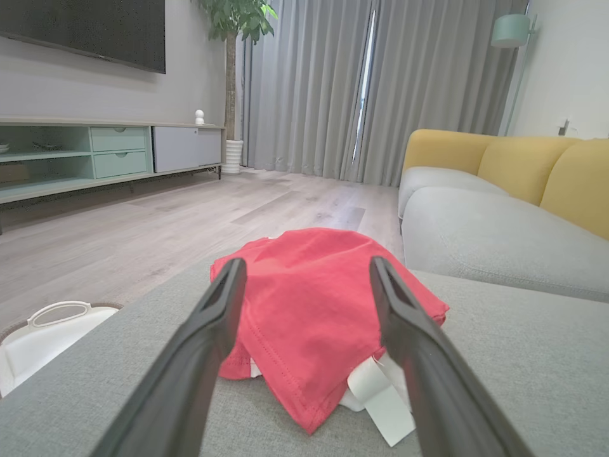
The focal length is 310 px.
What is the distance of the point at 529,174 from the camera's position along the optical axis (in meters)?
1.615

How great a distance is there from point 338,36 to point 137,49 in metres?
2.136

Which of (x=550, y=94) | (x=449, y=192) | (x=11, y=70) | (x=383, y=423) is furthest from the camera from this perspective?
(x=550, y=94)

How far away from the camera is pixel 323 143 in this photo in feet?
12.303

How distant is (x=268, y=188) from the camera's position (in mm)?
2814

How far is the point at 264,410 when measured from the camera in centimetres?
22.1

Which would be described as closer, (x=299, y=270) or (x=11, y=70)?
(x=299, y=270)

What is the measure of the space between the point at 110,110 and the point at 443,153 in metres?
2.584

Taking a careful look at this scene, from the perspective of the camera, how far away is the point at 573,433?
0.211 metres

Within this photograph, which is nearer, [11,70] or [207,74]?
[11,70]

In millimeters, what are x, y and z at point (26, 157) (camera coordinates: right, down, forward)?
(-1311, -338, 1437)

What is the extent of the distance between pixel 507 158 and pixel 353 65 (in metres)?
2.139

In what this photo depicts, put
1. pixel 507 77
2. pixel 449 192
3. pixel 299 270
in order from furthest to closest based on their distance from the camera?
pixel 507 77, pixel 449 192, pixel 299 270

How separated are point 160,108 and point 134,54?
19.30 inches

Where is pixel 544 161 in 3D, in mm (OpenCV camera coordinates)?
(1189, -332, 1509)

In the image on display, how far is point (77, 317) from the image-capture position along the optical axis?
0.675m

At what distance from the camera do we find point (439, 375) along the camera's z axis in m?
0.064

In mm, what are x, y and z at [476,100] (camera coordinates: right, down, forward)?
(1793, -1330, 3226)

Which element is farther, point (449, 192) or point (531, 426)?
point (449, 192)

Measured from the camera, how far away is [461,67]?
3.187 metres

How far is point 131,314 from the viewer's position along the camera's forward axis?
13.22 inches

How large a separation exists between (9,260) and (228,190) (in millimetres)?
1595

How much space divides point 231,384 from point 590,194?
56.82 inches
